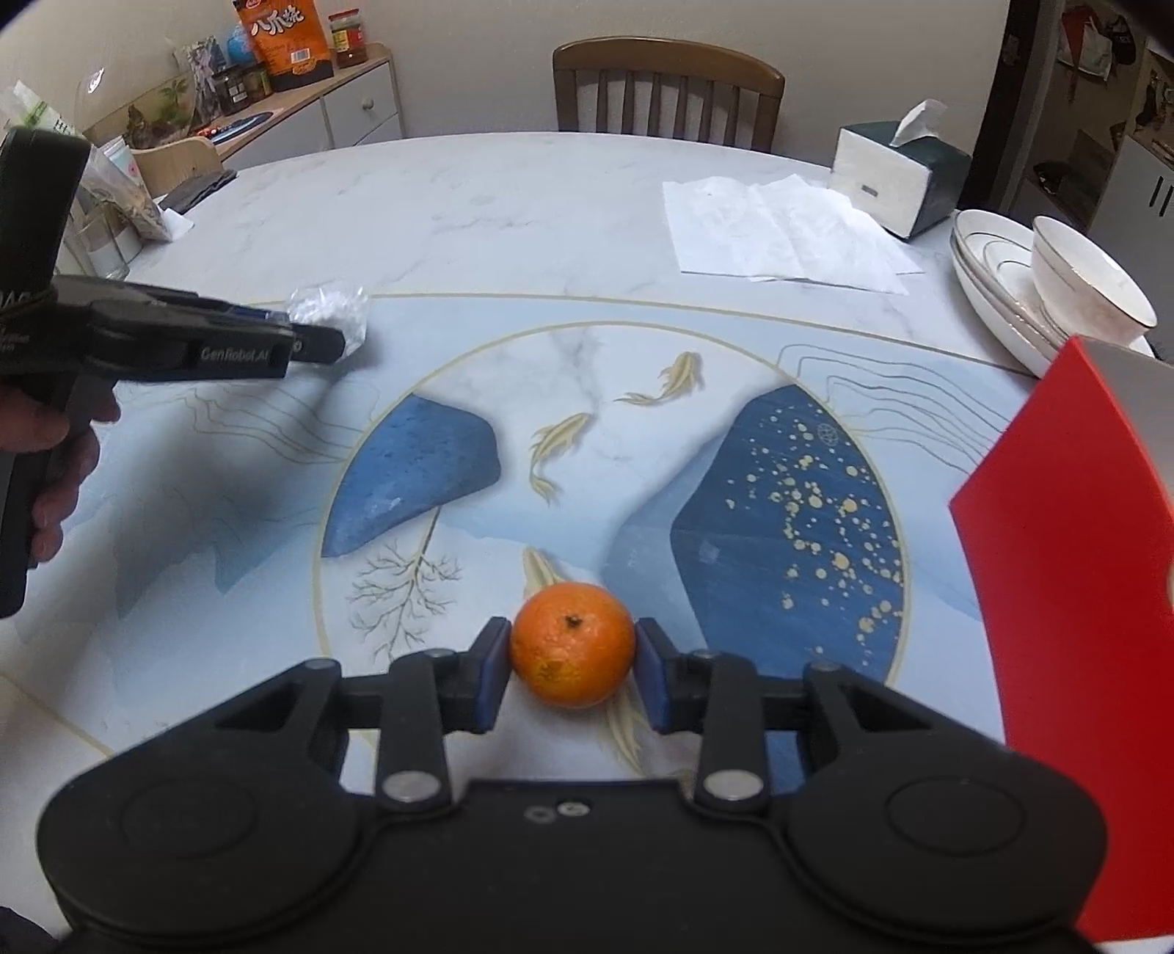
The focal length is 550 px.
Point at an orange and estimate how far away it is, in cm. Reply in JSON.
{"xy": [572, 641], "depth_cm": 12.9}
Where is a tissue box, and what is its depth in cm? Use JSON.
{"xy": [907, 187], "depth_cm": 32.3}
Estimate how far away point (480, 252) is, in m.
0.336
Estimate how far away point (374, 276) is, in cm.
32.8
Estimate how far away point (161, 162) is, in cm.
48.7
